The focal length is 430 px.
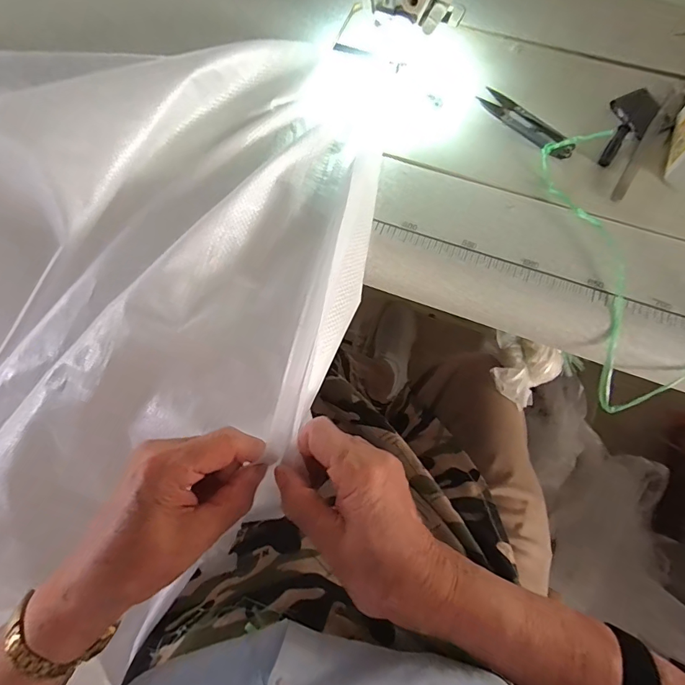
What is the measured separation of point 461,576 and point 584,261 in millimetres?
250

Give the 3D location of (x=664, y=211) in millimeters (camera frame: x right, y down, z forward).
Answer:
(257, -105, 341)

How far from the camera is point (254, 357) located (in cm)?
30.2

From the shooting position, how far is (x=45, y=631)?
218mm

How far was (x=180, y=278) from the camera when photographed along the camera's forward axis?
1.025ft

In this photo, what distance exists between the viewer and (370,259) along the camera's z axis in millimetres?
346

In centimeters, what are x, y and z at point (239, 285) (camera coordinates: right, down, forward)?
(-7.7, -4.3, 31.9)

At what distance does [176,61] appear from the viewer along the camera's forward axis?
1.104 feet

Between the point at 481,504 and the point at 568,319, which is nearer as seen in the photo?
the point at 568,319

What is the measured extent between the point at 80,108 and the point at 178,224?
0.353 feet

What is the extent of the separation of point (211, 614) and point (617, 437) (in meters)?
0.94

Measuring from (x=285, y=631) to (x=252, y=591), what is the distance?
72 mm

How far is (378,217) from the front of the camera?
13.71 inches

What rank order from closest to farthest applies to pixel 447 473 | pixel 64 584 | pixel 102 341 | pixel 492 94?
1. pixel 64 584
2. pixel 102 341
3. pixel 492 94
4. pixel 447 473

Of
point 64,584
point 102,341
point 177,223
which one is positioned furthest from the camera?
point 177,223

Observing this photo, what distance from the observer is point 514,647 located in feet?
0.77

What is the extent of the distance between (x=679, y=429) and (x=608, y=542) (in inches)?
12.87

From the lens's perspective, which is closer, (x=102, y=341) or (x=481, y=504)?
(x=102, y=341)

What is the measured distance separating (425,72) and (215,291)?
0.28 meters

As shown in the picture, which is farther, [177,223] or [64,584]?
[177,223]

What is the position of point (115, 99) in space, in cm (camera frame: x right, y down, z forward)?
(-17.5, -18.7, 32.9)

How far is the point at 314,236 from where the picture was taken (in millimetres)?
324

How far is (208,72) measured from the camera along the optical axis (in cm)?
34.0
